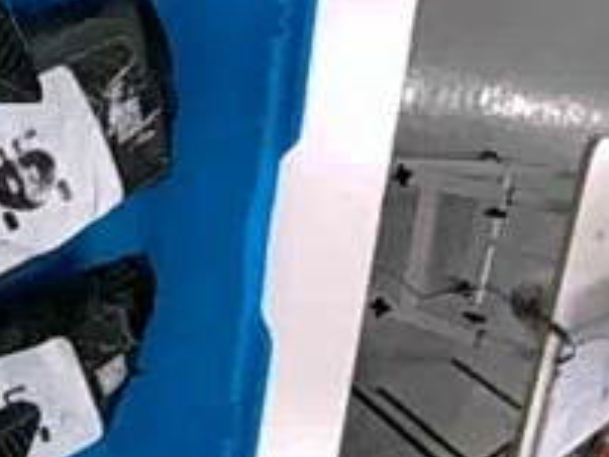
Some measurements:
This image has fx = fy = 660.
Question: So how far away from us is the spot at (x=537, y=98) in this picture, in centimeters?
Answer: 257.0

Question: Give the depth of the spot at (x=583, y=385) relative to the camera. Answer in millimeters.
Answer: 1175

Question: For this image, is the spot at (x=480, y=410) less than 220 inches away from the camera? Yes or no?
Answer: Yes.

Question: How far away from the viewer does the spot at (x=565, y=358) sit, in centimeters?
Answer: 103.2

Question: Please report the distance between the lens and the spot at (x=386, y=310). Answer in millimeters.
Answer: 1316

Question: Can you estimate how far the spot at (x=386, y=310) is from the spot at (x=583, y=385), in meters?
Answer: 0.378

